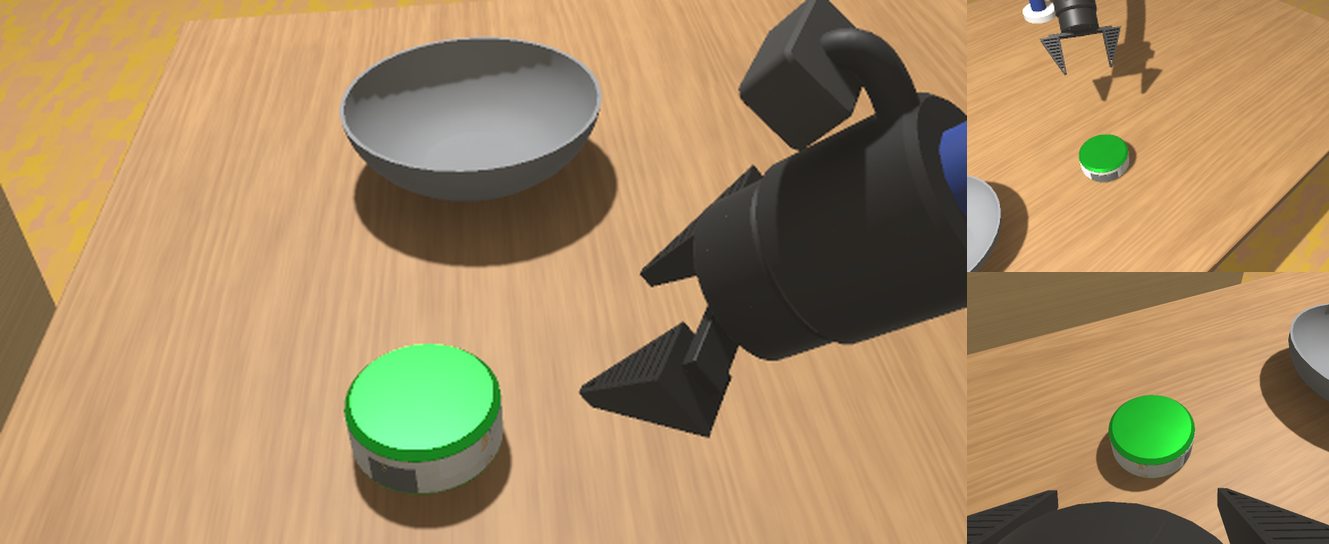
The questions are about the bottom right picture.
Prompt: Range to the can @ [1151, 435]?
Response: About 25.5 cm

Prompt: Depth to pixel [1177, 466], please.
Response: About 25.8 cm

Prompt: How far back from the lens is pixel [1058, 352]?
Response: About 39.5 cm

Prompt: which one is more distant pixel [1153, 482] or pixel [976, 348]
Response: Pixel [976, 348]

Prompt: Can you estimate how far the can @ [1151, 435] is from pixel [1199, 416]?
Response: About 8.3 cm

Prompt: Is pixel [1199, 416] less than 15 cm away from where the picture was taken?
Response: No

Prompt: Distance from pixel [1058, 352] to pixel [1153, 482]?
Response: About 24.0 cm

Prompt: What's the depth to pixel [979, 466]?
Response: About 27.9 cm

